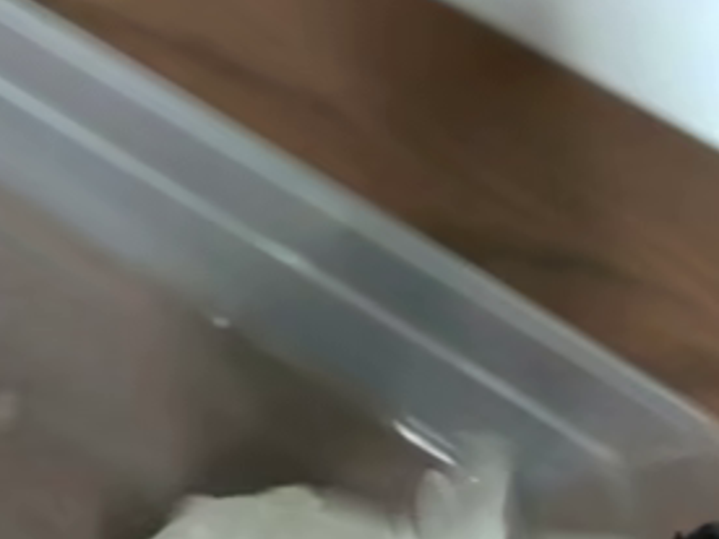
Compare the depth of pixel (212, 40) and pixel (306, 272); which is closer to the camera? pixel (306, 272)
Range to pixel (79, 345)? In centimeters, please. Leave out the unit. 25.1
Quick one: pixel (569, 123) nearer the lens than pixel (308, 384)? no
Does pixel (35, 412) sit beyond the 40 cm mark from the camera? no
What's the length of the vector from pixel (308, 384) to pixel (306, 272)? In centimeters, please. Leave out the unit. 5.3
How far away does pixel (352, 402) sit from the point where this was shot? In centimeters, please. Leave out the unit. 26.4
